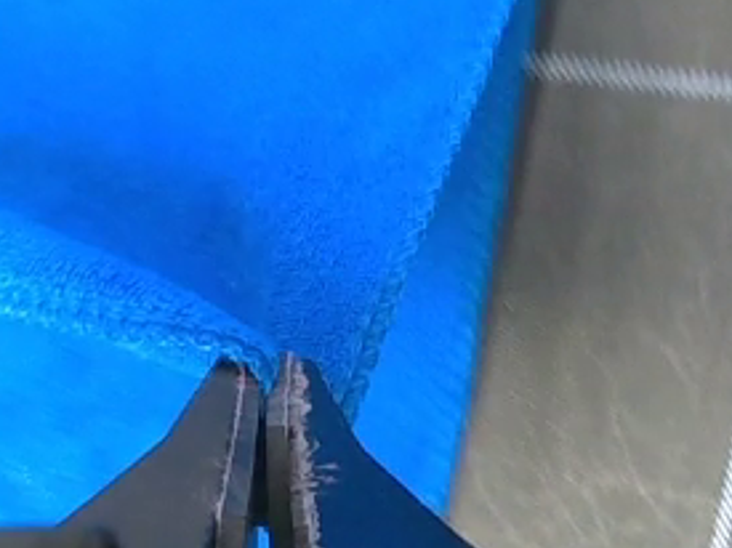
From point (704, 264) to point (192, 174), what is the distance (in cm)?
10.7

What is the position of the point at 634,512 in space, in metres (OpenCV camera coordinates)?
(0.056, 0.050, 0.223)

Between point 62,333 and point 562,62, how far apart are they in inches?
5.30

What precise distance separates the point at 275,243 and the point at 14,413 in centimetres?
9.8

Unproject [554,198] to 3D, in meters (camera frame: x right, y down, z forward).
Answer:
(0.039, -0.016, 0.220)

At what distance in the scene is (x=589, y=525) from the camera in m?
0.23

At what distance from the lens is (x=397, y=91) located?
21.6 centimetres

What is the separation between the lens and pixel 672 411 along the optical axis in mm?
218

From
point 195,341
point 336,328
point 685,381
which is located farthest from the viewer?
point 685,381

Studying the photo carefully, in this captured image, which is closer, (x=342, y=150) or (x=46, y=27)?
(x=342, y=150)

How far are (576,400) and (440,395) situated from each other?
0.094ft

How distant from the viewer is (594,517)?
0.23 m

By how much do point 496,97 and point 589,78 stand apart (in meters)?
0.02

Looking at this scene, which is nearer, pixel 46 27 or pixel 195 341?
pixel 195 341

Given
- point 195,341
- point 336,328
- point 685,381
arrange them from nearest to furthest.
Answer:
point 195,341, point 336,328, point 685,381

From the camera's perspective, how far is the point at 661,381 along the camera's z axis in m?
0.22

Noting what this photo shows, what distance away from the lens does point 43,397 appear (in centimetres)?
26.0

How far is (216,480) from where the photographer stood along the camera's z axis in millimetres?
95

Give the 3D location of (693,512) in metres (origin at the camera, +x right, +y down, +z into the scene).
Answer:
(0.067, 0.049, 0.219)

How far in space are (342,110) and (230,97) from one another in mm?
26

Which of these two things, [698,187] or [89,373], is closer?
[698,187]

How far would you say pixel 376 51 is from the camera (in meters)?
0.22

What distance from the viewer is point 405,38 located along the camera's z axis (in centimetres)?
21.6
